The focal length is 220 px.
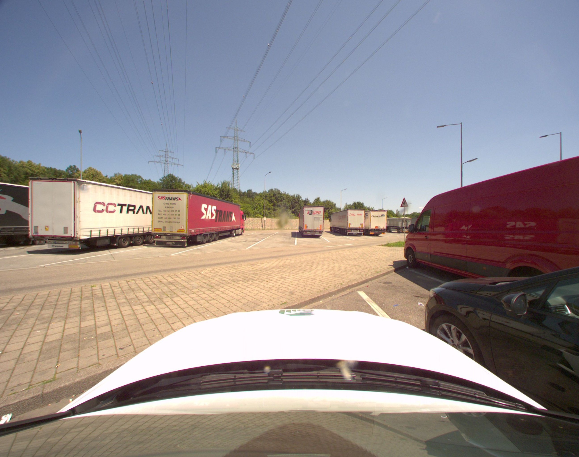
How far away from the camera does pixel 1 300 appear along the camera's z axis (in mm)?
4065

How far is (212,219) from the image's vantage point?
1949 cm

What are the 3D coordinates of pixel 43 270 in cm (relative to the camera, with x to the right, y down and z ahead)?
(-930, 158, 806)

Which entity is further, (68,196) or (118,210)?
(118,210)

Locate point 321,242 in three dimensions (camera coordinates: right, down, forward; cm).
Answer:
(274, 150, 2128)

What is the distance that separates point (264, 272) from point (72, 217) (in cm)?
1160

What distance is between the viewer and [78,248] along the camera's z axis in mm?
11666

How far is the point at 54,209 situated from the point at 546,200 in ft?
60.5

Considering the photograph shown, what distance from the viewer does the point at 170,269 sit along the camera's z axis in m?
7.74

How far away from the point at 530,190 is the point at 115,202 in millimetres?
18377

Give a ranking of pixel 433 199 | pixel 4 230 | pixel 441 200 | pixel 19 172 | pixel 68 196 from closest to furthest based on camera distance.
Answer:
pixel 441 200 → pixel 433 199 → pixel 68 196 → pixel 4 230 → pixel 19 172

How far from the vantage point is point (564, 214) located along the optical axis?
3.18 meters

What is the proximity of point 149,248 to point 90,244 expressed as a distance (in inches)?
142

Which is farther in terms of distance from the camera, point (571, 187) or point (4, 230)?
point (4, 230)

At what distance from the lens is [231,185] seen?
48.5 meters

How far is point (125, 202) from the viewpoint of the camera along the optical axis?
14546mm

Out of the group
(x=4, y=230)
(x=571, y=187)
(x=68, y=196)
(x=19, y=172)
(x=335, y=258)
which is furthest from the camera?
(x=19, y=172)

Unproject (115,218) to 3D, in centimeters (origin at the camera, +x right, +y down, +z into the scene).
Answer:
(-1135, -57, 1381)

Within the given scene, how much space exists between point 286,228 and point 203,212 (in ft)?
119

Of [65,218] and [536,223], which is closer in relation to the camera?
[536,223]

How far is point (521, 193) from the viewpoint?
12.7 feet

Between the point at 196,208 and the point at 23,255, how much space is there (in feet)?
29.1

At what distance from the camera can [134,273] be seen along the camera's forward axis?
23.1 feet
